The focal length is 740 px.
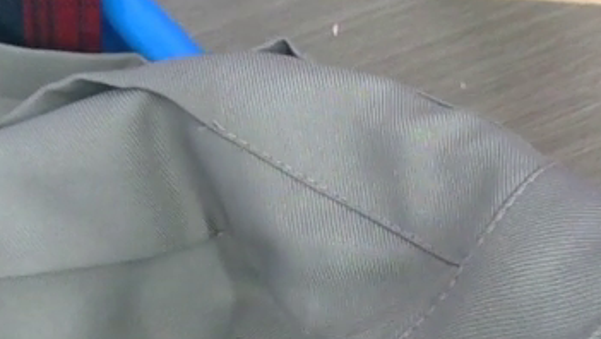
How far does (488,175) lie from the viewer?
20.2cm

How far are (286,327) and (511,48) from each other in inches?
8.53

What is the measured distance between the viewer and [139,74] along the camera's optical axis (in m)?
0.239

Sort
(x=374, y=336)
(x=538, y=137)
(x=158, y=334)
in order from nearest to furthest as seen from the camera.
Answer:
(x=374, y=336), (x=158, y=334), (x=538, y=137)

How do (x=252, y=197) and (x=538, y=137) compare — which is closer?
(x=252, y=197)

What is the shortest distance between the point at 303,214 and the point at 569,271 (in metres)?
0.085

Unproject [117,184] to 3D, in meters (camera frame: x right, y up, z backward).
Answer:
(-0.058, -0.005, -0.243)

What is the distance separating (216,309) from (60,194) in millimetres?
70

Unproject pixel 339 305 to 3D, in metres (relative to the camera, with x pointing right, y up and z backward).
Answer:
(0.012, -0.041, -0.217)

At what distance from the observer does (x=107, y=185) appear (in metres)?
0.242

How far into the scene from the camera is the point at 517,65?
1.299 ft

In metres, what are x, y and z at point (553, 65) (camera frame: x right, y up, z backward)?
(0.136, 0.055, -0.396)

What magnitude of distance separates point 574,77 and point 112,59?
0.236 m

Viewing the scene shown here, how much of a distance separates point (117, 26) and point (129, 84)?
10.5 cm

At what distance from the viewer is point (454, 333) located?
17.3 cm

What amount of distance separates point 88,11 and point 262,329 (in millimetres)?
154

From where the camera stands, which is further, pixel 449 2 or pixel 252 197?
pixel 449 2

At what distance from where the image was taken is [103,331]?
25.9 cm

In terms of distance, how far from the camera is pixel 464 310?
175 mm

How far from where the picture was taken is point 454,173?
0.687 ft

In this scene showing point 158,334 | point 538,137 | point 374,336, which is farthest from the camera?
point 538,137

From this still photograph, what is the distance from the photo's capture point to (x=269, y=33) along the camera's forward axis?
40.1 cm
